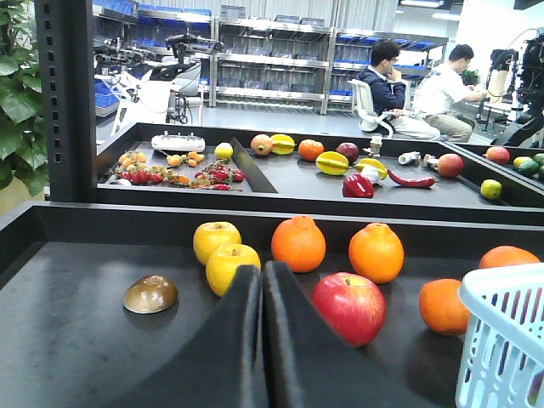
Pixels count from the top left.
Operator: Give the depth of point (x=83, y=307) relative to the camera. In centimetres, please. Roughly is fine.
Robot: 57 centimetres.
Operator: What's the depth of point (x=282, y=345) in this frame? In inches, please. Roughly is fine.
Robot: 3 inches.
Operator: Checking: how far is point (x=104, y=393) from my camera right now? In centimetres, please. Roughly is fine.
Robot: 43 centimetres.
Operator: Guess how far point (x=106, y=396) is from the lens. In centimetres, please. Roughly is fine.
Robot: 43 centimetres.
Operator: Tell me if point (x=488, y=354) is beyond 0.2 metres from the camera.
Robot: Yes.
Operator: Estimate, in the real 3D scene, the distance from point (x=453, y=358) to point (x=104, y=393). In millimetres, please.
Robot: 425 millimetres.
